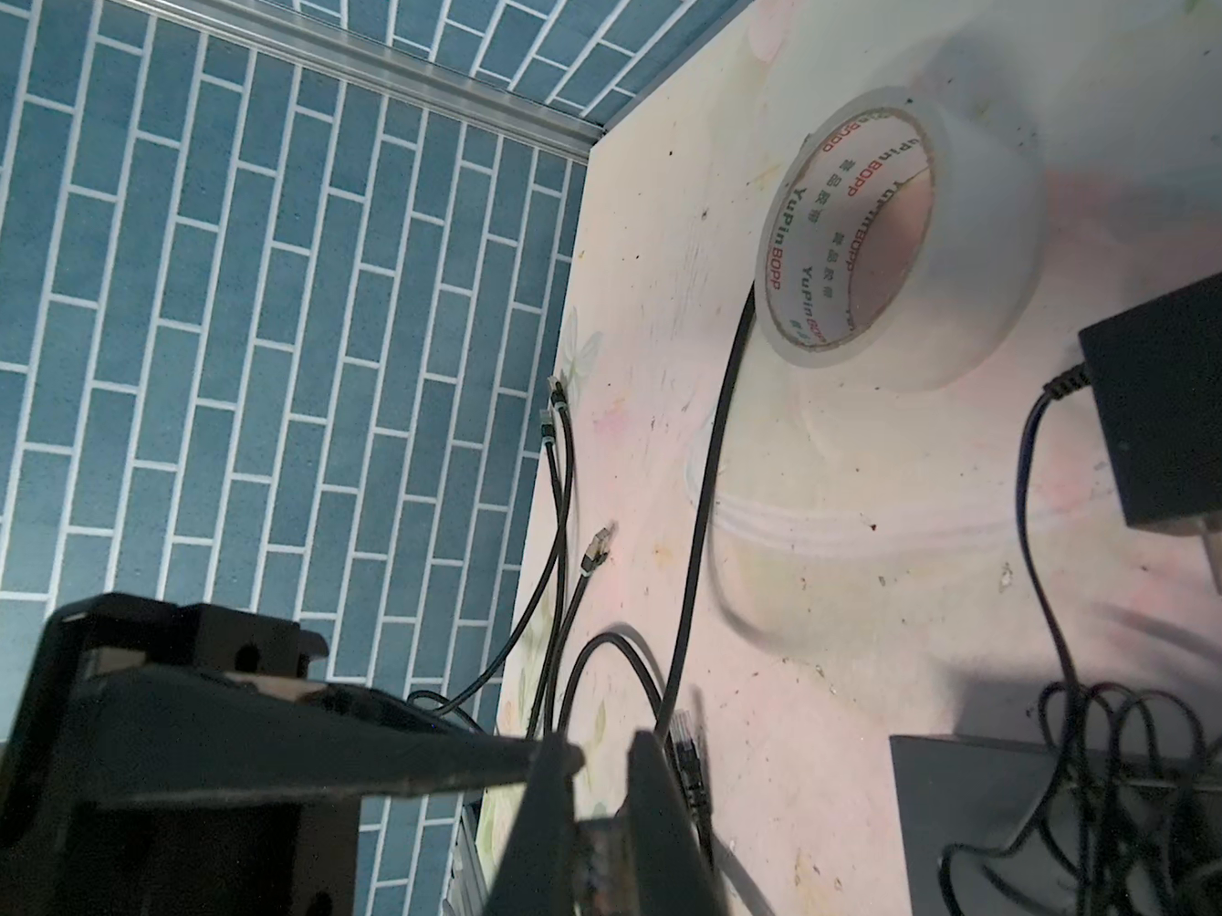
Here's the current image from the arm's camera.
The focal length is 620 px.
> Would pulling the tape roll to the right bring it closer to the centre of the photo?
No
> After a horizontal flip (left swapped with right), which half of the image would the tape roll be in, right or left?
Left
